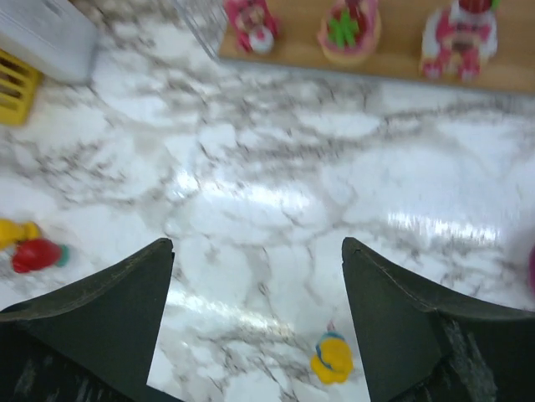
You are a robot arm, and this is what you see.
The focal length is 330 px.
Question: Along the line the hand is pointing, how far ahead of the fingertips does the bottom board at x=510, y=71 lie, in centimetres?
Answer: 17.2cm

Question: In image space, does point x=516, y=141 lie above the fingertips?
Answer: Yes

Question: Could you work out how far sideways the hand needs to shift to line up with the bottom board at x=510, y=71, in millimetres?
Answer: Right 205mm

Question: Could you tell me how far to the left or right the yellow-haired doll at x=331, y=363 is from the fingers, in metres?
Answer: Right 0.050m

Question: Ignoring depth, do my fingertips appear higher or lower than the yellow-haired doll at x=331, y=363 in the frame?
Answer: Higher

